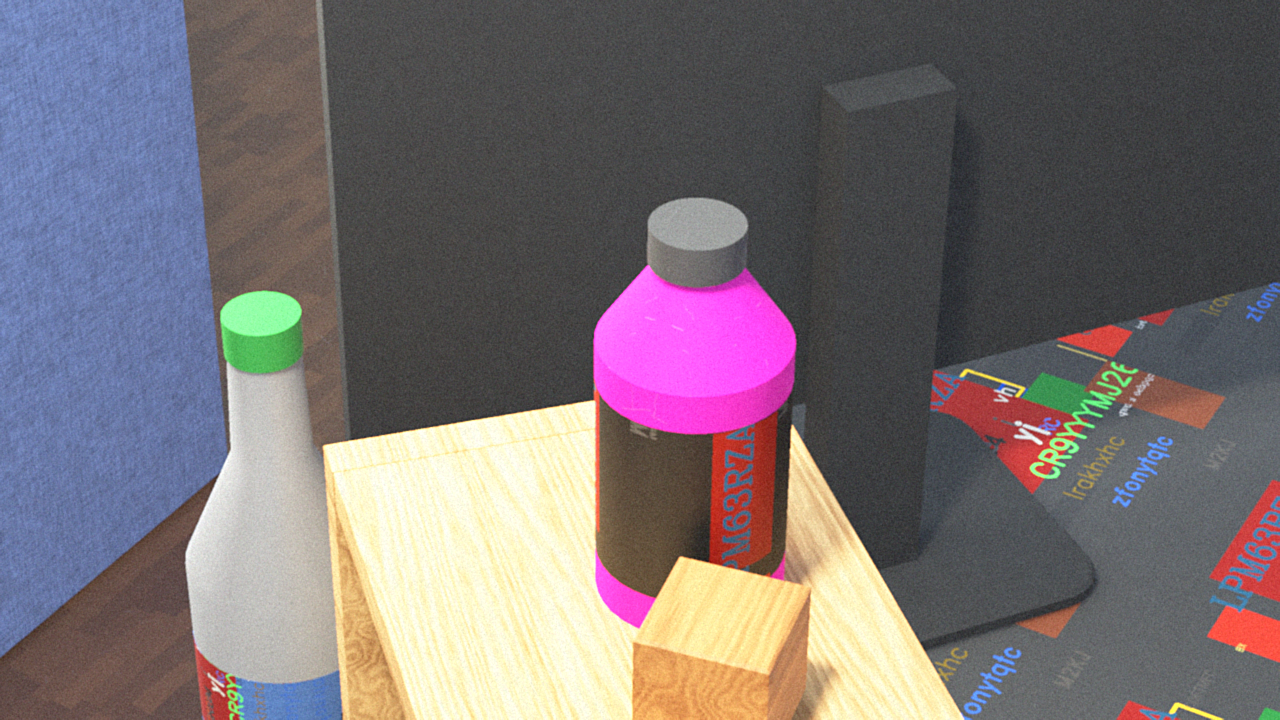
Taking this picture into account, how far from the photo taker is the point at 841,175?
121.3 centimetres

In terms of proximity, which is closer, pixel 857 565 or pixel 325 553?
pixel 857 565

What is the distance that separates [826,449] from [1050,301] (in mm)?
142

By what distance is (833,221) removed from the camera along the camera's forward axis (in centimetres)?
123.2

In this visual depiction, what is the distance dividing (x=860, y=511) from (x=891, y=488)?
0.75 inches

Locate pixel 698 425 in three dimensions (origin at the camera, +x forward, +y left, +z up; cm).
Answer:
(81.7, -1.8, -2.0)

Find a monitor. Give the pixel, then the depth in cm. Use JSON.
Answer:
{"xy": [849, 194], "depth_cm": 121.7}

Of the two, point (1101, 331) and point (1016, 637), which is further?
point (1101, 331)

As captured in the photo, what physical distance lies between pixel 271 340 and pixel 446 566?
6.15 inches

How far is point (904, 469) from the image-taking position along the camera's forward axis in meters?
1.326

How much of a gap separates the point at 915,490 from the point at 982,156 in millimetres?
174

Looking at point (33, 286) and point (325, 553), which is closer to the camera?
point (325, 553)

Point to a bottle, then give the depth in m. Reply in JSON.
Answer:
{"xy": [266, 536], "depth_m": 1.047}

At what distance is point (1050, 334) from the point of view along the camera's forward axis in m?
1.356

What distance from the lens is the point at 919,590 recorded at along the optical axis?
1344 mm

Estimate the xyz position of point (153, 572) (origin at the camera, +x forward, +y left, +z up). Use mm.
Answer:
(2699, 485, -212)

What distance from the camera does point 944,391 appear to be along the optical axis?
1502 millimetres

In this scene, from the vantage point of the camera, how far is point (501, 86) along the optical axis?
1142 mm

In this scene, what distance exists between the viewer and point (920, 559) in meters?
1.364
